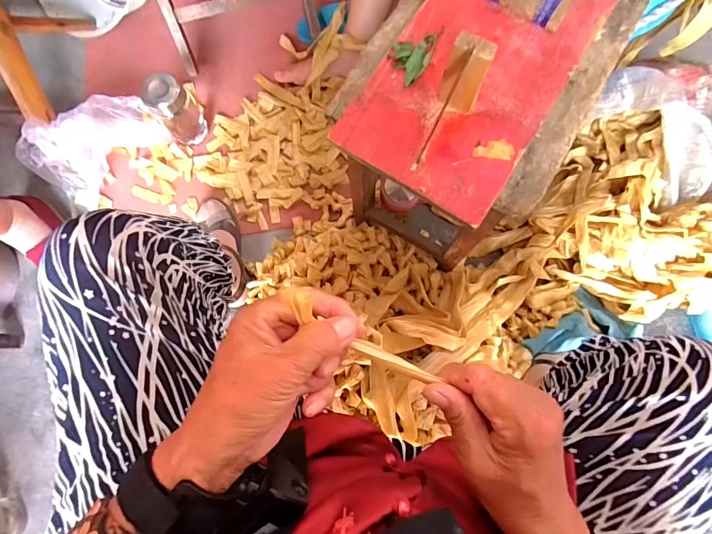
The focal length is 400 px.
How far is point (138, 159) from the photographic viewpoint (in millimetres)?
858

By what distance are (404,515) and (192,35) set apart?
3.470ft

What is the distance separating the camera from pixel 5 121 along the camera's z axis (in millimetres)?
792

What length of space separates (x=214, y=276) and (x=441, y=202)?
1.018 ft

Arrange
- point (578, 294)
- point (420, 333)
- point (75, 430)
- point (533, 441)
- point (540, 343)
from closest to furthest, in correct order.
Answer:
point (533, 441) → point (75, 430) → point (420, 333) → point (540, 343) → point (578, 294)

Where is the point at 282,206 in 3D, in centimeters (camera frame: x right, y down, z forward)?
(-15.2, -12.6, 82.7)

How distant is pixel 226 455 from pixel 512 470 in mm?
164

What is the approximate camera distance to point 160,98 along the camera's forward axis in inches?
28.56

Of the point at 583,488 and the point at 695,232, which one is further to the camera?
the point at 695,232

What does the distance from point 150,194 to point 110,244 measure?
1.868 feet

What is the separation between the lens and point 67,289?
31.7 centimetres

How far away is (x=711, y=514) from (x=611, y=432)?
77 mm

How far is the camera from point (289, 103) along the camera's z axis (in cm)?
86.2

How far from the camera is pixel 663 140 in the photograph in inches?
26.82

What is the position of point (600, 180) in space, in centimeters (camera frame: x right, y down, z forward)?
(44.9, -16.0, 73.4)

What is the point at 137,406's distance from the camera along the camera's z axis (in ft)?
1.069

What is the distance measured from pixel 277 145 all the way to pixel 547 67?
1.915 feet

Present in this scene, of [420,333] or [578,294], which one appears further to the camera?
[578,294]

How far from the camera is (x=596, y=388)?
1.154 ft

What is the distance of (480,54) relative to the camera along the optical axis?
31.9 cm

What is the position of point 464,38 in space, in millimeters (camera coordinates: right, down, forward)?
(87, -183, 320)

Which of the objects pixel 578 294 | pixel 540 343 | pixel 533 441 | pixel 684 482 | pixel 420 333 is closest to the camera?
pixel 533 441

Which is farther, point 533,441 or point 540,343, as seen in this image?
point 540,343
